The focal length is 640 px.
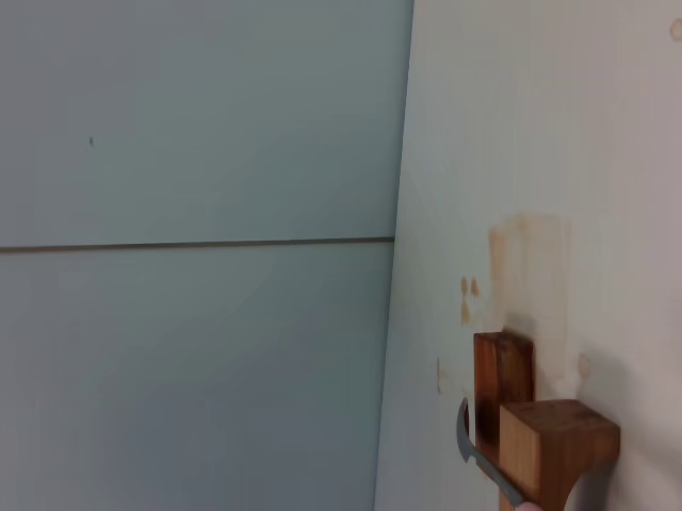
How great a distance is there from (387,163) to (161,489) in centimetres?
33.3

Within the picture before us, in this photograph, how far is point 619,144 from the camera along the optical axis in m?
0.21

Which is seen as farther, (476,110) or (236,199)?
(236,199)

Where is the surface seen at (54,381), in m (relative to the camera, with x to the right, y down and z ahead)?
(-0.229, 0.098, 0.509)

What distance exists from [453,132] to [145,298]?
0.27m

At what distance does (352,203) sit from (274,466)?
0.24 m

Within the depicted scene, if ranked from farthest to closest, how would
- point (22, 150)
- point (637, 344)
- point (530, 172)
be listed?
point (22, 150) > point (530, 172) > point (637, 344)

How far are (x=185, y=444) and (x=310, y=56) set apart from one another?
33.1 cm

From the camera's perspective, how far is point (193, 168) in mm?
476

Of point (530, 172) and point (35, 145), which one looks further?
point (35, 145)

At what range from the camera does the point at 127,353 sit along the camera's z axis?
0.51 metres

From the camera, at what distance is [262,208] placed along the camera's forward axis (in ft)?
1.62

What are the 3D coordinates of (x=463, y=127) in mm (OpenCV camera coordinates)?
(63, -71, 353)

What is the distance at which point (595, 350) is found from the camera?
0.23 m

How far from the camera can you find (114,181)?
1.539 feet

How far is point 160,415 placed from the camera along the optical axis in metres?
0.53

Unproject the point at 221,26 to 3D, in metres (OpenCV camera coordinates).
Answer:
(-0.089, -0.161, 0.453)

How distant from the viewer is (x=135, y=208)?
47.7 cm

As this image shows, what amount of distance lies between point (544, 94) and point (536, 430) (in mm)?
133

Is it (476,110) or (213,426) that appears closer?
(476,110)

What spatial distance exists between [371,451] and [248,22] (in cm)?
37.4

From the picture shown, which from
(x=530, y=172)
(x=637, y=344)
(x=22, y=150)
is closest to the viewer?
(x=637, y=344)

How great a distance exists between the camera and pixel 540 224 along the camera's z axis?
0.26m
